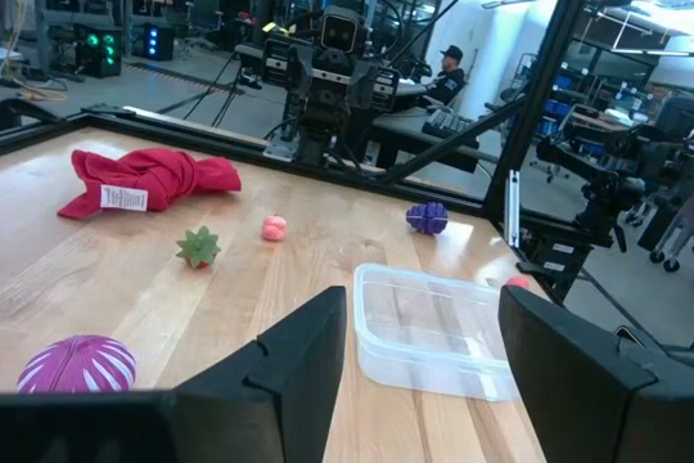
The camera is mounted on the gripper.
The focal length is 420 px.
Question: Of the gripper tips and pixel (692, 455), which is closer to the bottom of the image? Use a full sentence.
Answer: Pixel (692, 455) is closer to the bottom edge than the gripper tips.

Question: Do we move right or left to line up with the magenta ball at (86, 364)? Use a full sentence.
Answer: With respect to the fingers, the magenta ball at (86, 364) is located on the left.

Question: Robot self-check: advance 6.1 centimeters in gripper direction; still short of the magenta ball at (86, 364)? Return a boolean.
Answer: true

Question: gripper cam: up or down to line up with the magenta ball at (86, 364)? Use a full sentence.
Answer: Judging by the wrist camera, the tool tip reaches alignment with the magenta ball at (86, 364) by moving down.

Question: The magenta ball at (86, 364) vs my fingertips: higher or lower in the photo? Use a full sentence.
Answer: In the photo, the magenta ball at (86, 364) appears lower than the fingertips.

